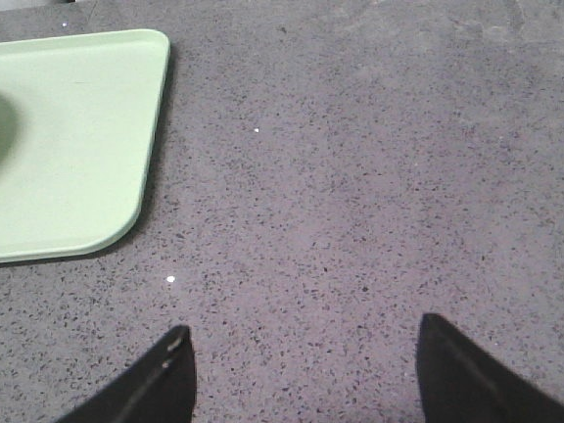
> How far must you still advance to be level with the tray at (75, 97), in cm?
Approx. 33.2 cm.
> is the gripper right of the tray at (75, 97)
Yes.
